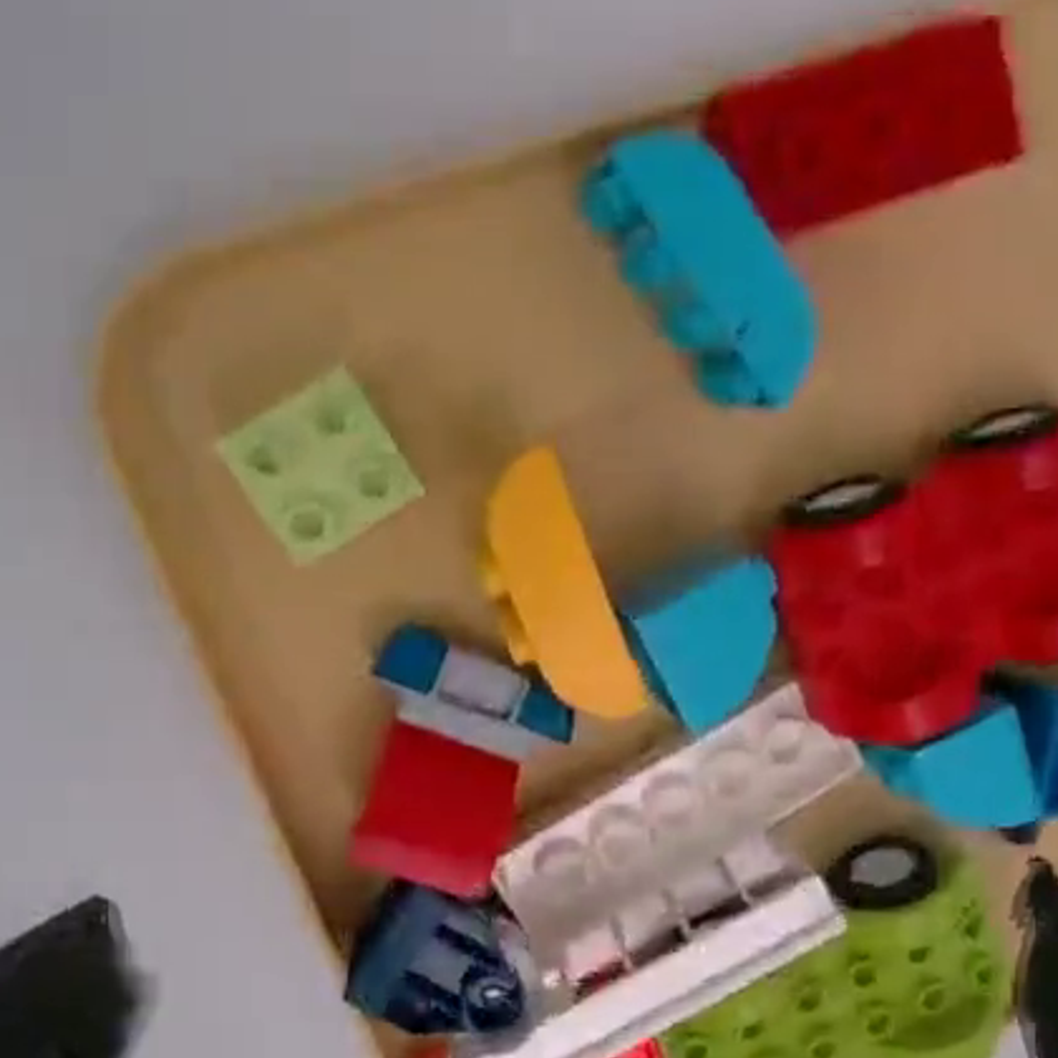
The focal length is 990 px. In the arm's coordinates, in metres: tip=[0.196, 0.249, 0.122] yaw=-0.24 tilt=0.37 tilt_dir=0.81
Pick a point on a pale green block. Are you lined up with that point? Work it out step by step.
Pale green block: at (321, 467)
Spot straight below the gripper: (463, 652)
Gap right in the image ≈ -0.030 m
Gap up in the image ≈ 0.044 m
Image right, in the arm's axes = (cos(yaw), sin(yaw)) = (cos(-0.24), sin(-0.24)) = (0.971, -0.238)
Image up, in the arm's axes = (-sin(yaw), cos(yaw)) = (0.238, 0.971)
Move = gap right × image right + gap up × image up = -0.030 × (0.971, -0.238) + 0.044 × (0.238, 0.971) = (-0.019, 0.050) m
New position = tip + move = (0.196, 0.249) + (-0.019, 0.050) = (0.177, 0.299) m
Length of the move = √((-0.019)² + 0.050²) = 0.053 m
Lined up (within 0.02 m)? 0.053 ≥ 0.02, so no
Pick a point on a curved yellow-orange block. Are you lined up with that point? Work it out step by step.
Curved yellow-orange block: at (557, 583)
Spot straight below the gripper: (463, 652)
Gap right in the image ≈ 0.019 m
Gap up in the image ≈ 0.019 m
Image right, in the arm's axes = (cos(yaw), sin(yaw)) = (cos(-0.24), sin(-0.24)) = (0.971, -0.238)
Image up, in the arm's axes = (-sin(yaw), cos(yaw)) = (0.238, 0.971)
Move = gap right × image right + gap up × image up = 0.019 × (0.971, -0.238) + 0.019 × (0.238, 0.971) = (0.023, 0.014) m
New position = tip + move = (0.196, 0.249) + (0.023, 0.014) = (0.219, 0.263) m
Length of the move = √(0.023² + 0.014²) = 0.027 m
Lined up (within 0.02 m)? 0.027 ≥ 0.02, so no
